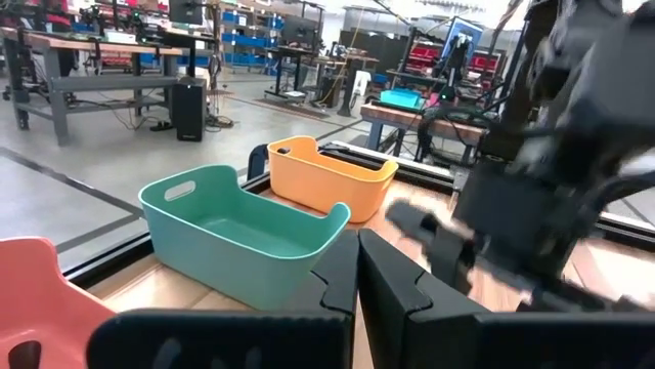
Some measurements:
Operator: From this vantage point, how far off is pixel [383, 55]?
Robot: 486.5 cm
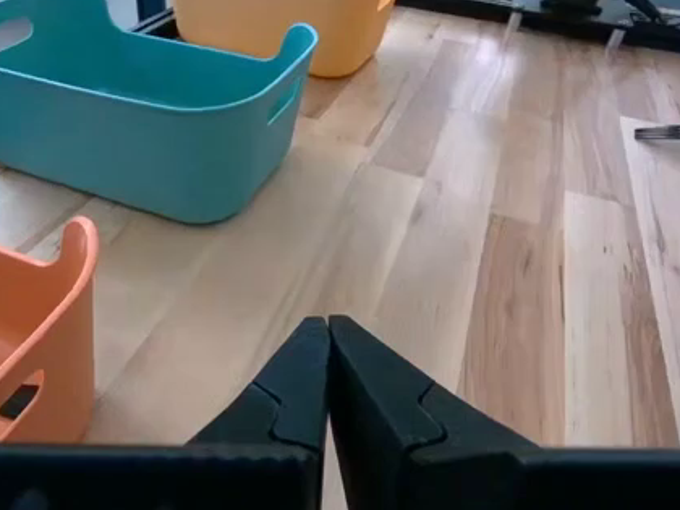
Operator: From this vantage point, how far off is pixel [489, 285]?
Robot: 27.8 cm
